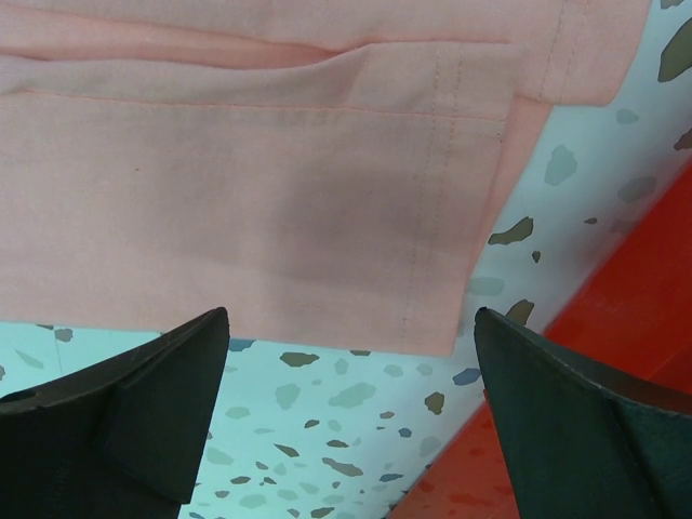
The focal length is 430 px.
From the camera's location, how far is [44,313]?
0.195 metres

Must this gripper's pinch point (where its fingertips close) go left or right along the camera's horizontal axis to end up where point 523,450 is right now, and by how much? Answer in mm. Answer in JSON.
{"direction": "right", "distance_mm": 44}

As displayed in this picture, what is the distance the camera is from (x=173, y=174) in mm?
159

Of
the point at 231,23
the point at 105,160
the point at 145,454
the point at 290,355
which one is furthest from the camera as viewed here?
the point at 290,355

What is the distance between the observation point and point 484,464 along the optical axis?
258 millimetres

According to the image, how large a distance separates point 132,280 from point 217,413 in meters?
0.096

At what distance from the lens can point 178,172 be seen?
0.158m

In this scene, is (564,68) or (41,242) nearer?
(564,68)

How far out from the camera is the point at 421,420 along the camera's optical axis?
246mm

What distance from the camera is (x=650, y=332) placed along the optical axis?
0.142 m

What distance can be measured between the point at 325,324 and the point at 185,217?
0.079 m

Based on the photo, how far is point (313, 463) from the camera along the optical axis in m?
0.270

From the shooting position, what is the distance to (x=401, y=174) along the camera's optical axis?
0.161m

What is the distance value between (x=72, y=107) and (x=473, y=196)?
0.483 feet

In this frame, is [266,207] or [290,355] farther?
[290,355]

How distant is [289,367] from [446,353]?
80mm

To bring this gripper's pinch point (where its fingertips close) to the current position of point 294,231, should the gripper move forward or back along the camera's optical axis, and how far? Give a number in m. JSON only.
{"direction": "forward", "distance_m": 0.024}

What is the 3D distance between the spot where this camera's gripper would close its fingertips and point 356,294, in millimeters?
44

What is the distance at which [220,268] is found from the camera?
0.601 ft

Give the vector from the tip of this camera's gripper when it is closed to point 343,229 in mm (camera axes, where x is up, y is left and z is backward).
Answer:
(33, 3, -24)

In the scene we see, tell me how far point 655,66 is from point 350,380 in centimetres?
18.4

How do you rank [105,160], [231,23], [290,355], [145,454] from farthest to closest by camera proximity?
1. [290,355]
2. [105,160]
3. [231,23]
4. [145,454]

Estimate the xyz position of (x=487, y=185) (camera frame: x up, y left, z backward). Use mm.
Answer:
(31, -51, -163)

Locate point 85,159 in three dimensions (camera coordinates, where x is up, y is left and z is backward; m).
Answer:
(0.039, 0.099, -0.155)

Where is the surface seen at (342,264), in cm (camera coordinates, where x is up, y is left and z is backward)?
(0.1, 0.5, -18.3)

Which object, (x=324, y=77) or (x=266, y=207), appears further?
(x=266, y=207)

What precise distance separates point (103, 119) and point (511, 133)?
14.4 centimetres
